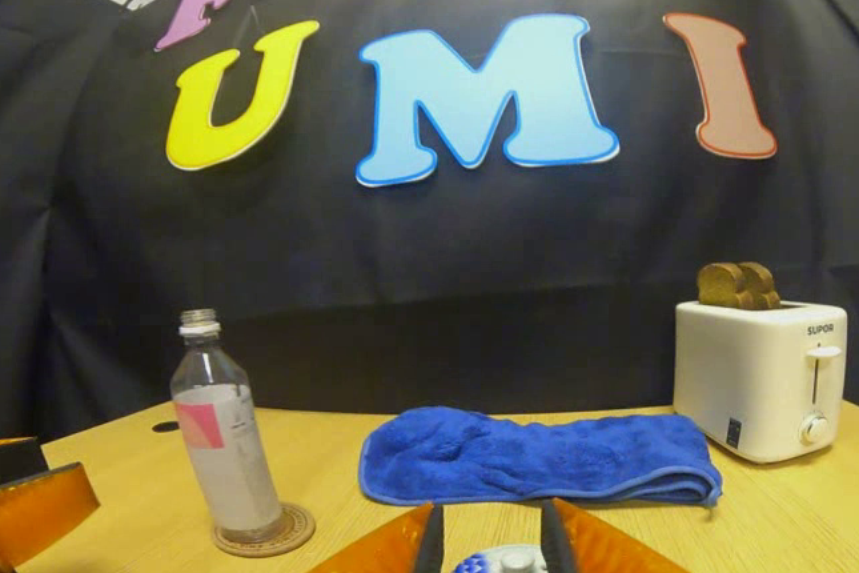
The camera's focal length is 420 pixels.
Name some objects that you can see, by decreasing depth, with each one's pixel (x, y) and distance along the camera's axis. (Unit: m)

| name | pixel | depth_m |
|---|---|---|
| yellow letter | [193, 143] | 0.584 |
| blue letter | [536, 60] | 0.550 |
| orange letter | [731, 125] | 0.544 |
| blue towel | [440, 455] | 0.391 |
| white toaster | [765, 385] | 0.318 |
| clear plastic bottle | [212, 397] | 0.233 |

